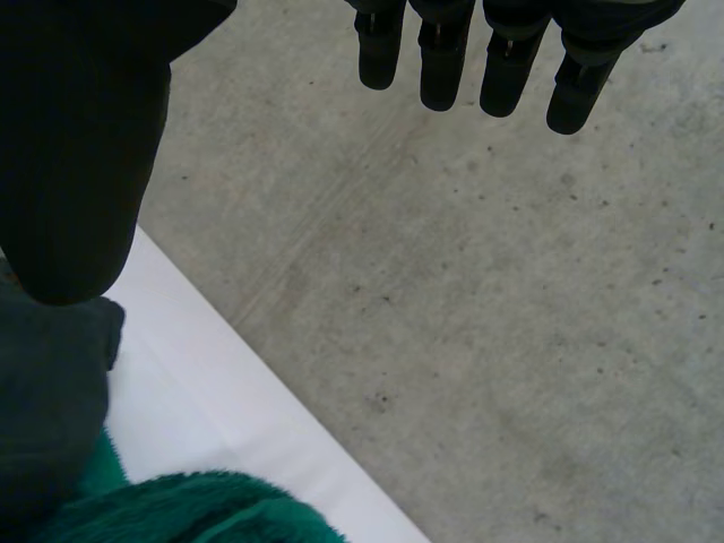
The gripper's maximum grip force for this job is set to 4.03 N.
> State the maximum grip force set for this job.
The maximum grip force is set to 4.03 N.
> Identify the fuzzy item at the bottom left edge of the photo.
It looks like a piece of plush green fabric, such as a towel.
> Range to the grey concrete floor at 509,295, in mm?
Approx. 494 mm.
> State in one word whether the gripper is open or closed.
Open
> From the camera, how far is the point at 328,238, in mm?
Approx. 569 mm.
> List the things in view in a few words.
Black robot fingers, green fabric, dark grey item, white surface, concrete floor.
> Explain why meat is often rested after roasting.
Resting lets the juices settle back into the meat, so less is lost when it is carved.
